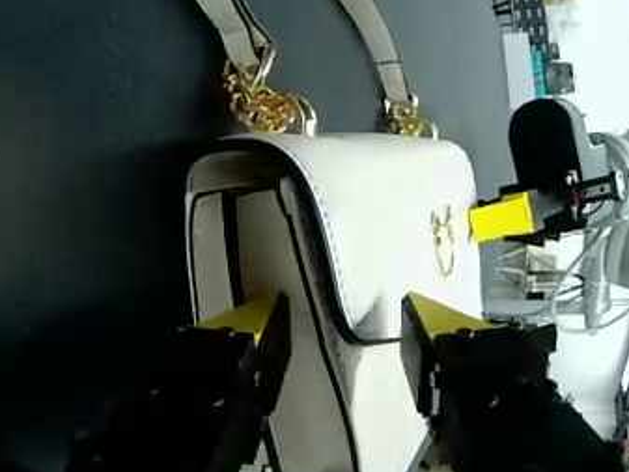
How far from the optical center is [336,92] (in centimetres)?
20.2

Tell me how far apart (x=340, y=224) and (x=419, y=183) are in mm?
74

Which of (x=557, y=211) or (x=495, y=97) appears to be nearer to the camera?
(x=557, y=211)

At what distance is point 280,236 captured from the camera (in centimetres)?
10.8

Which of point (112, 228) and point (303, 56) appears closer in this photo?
point (112, 228)

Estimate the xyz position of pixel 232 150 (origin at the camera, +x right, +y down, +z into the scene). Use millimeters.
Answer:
(-22, -23, 103)

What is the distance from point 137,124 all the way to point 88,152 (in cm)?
1.9

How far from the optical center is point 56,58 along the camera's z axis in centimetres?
7.9

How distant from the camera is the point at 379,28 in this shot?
8.24 inches

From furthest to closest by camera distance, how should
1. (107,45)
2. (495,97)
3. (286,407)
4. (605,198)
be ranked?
(495,97) > (605,198) > (286,407) > (107,45)

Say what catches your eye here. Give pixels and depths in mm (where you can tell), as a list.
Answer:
- clasp (447, 239): 195 mm
- gold chain (265, 105)

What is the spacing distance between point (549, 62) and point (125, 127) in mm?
5515

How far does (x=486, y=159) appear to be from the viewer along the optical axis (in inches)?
27.09

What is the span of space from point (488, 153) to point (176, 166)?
2.340ft

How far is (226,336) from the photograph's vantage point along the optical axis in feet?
0.30

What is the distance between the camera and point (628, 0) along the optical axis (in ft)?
10.79

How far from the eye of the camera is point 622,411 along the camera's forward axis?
419.7cm

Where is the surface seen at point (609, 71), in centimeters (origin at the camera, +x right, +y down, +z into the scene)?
(392.2, -198.9, 382.6)
